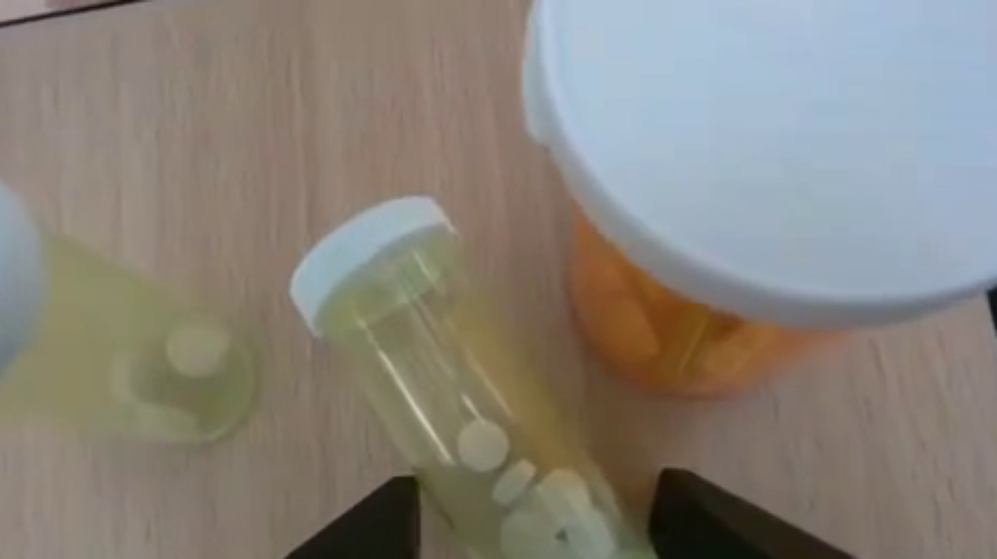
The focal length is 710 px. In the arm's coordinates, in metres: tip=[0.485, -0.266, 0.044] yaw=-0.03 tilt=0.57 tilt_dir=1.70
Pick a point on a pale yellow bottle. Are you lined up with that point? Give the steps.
Pale yellow bottle: pixel (477, 460)
Spot straight below the gripper: (540, 504)
Offset right in the image ≈ -0.009 m
Offset up in the image ≈ 0.007 m
Image right, in the arm's axes = (cos(yaw), sin(yaw)) = (cos(-0.03), sin(-0.03)) = (1.000, -0.030)
Image up, in the arm's axes = (-sin(yaw), cos(yaw)) = (0.030, 1.000)
Move = offset right × image right + offset up × image up = -0.009 × (1.000, -0.030) + 0.007 × (0.030, 1.000) = (-0.009, 0.007) m
Goal = tip + move = (0.485, -0.266) + (-0.009, 0.007) = (0.476, -0.259) m
Distance to move = √((-0.009)² + 0.007²) = 0.011 m
Lined up (within 0.02 m)? 0.011 < 0.02, so yes
